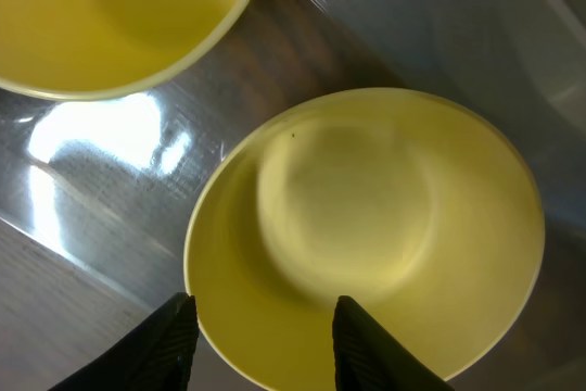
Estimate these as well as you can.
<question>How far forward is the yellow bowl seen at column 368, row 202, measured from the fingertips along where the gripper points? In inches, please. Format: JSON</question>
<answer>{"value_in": 3.0}</answer>
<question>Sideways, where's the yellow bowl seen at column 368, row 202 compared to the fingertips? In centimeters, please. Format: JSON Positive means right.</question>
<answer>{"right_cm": 5.0}</answer>
